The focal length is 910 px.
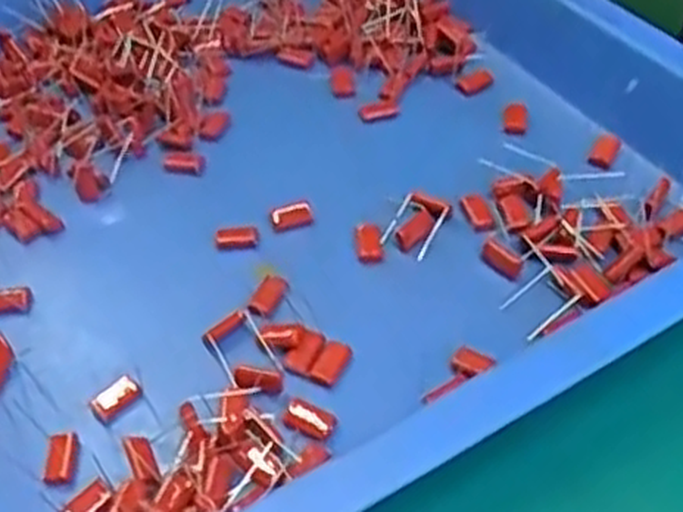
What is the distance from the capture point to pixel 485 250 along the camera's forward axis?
1.074 ft

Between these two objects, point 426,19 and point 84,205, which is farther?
point 426,19

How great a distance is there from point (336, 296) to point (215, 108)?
0.12 metres

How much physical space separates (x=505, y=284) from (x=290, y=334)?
7.9cm

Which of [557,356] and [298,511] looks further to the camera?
[557,356]

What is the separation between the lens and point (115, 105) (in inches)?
15.26

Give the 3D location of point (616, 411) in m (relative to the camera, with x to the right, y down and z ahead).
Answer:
(0.083, 0.047, 0.277)

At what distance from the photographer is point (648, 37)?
0.36m

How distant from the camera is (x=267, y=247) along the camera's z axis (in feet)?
1.10

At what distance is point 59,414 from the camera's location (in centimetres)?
28.6

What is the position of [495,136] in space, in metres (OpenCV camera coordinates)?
(0.063, -0.049, 0.375)

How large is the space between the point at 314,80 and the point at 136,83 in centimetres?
7.8

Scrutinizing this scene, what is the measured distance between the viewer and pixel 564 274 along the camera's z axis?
31.6 cm

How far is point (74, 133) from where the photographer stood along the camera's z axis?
1.235ft

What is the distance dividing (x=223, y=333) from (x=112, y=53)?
172 millimetres

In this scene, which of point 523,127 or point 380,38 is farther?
point 380,38

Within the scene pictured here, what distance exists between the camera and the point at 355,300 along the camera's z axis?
1.043 feet

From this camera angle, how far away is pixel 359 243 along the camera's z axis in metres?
0.33

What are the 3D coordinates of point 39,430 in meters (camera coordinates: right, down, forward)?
(-0.096, 0.055, 0.284)

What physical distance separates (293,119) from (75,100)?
0.314 ft

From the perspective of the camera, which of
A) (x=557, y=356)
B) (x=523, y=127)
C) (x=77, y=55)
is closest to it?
(x=557, y=356)

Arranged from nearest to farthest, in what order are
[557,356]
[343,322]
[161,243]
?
[557,356]
[343,322]
[161,243]

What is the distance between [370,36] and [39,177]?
6.29 inches
